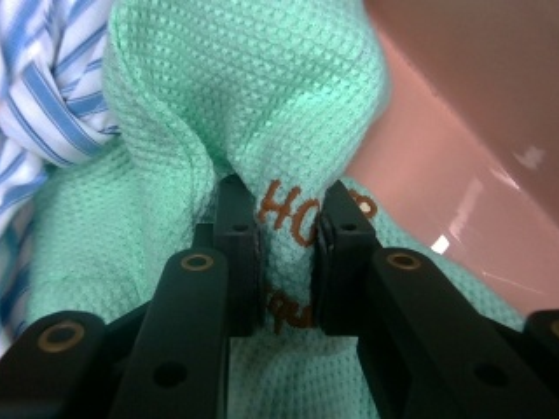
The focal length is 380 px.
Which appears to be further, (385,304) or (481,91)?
(481,91)

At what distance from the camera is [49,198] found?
0.10 metres

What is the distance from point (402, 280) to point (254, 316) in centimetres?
3.3

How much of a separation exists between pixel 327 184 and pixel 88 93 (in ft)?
0.21

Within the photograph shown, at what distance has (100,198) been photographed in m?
0.10

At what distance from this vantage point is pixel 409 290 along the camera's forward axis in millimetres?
68

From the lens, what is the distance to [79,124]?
89 mm

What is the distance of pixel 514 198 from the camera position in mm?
121

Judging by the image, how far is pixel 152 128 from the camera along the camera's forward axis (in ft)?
0.28

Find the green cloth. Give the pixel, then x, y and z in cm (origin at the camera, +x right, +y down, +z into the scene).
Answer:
(264, 105), at (-0.4, -2.4, 8.8)

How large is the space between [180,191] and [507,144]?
0.09 metres

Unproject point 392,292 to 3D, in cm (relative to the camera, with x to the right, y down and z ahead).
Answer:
(1.9, 1.4, 6.7)

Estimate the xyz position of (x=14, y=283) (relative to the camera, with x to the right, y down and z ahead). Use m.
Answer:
(-0.069, 0.019, 0.093)

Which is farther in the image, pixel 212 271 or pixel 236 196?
pixel 236 196

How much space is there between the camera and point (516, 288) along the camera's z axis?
122 mm

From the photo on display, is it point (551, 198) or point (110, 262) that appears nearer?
point (110, 262)

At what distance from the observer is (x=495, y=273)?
122 mm
